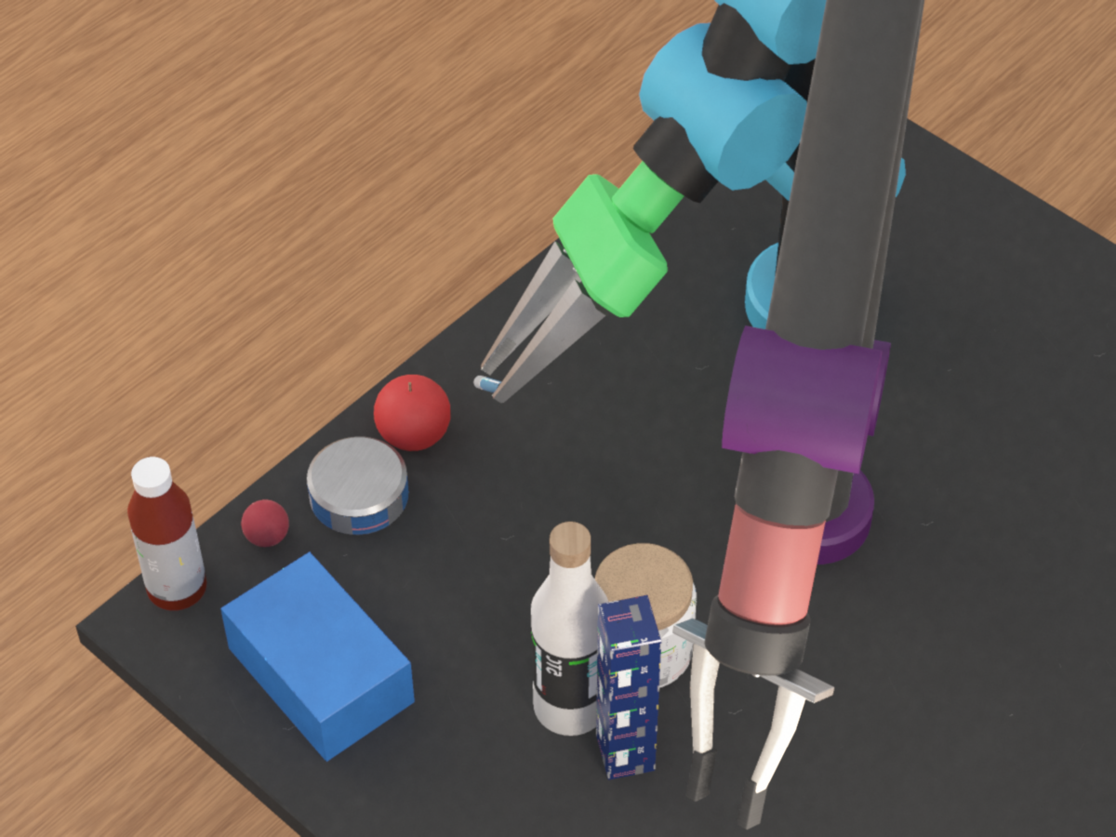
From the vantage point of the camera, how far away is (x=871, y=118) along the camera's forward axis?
1.47 m

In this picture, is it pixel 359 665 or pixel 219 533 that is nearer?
pixel 359 665

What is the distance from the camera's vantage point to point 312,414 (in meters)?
2.98

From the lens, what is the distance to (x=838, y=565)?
2.04 m

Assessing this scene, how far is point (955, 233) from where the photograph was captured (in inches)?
89.55

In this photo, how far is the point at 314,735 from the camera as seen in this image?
1.91 meters

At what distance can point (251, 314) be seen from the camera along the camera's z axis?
3.08m

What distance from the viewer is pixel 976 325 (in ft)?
7.23

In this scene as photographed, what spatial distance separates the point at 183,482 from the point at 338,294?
343mm

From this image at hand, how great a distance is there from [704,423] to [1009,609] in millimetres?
315

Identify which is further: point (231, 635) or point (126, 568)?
point (126, 568)

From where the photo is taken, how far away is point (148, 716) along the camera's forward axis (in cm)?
271.4

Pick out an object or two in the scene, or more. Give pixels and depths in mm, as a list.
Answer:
- bottle (166, 538): 1937 mm
- ball (265, 523): 2028 mm

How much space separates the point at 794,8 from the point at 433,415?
19.70 inches

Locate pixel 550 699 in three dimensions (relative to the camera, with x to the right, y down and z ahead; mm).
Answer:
(-6, 222, 1908)

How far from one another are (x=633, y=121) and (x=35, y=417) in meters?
0.90

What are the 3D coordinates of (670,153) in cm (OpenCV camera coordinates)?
(8.8, -20.5, 187.7)

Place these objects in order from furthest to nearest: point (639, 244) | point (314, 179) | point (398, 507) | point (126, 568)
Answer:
point (314, 179) → point (126, 568) → point (398, 507) → point (639, 244)
